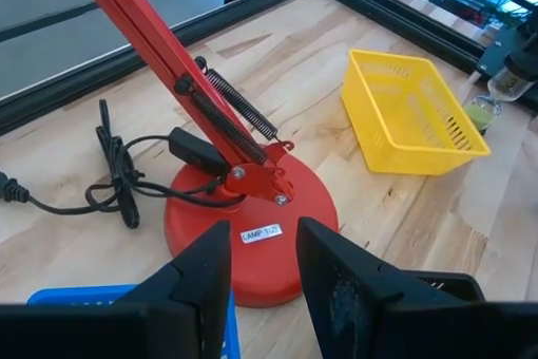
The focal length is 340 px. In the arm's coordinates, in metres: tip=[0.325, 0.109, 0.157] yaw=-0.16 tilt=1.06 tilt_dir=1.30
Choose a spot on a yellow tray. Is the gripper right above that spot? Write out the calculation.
Yellow tray: pixel (407, 112)
Going straight down, the gripper lands at: (207, 352)
Gap right in the picture ≈ 0.242 m
Gap up in the picture ≈ 0.285 m
Picture right, in the arm's axes = (cos(yaw), sin(yaw)) = (cos(-0.16), sin(-0.16)) = (0.987, -0.159)
Picture up, in the arm's axes = (-sin(yaw), cos(yaw)) = (0.159, 0.987)
Move = gap right · picture right + gap up · picture up = 0.242 · (0.987, -0.159) + 0.285 · (0.159, 0.987) = (0.284, 0.243) m
New position = tip + move = (0.325, 0.109) + (0.284, 0.243) = (0.609, 0.352) m
Distance to move = √(0.284² + 0.243²) = 0.374 m
Lined up (within 0.02 m)? 0.374 ≥ 0.02, so no
